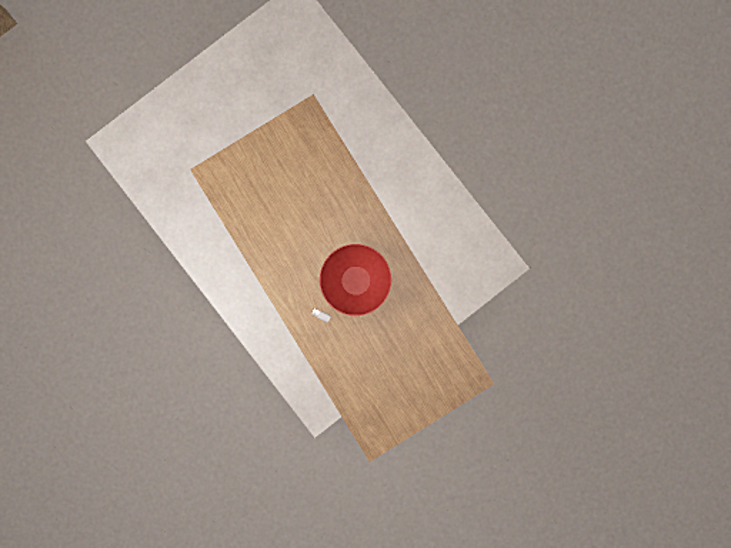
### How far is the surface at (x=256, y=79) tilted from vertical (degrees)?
90

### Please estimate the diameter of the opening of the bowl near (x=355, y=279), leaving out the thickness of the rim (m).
0.124

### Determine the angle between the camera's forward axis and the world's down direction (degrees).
2

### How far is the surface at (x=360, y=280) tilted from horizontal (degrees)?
1

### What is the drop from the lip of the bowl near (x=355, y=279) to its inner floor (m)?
0.063

